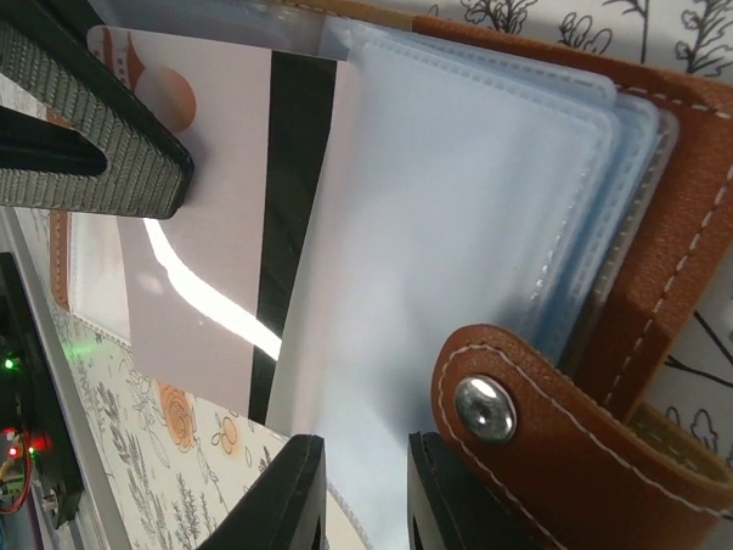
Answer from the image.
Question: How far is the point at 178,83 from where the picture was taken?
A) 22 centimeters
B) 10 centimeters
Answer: B)

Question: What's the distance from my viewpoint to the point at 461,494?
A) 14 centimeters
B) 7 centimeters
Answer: B)

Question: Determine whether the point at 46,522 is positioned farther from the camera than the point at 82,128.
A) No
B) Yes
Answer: B)

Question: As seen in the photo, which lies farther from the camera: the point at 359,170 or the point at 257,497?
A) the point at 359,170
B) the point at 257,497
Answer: A)

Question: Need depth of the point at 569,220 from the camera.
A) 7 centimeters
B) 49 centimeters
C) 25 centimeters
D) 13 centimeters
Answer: A)

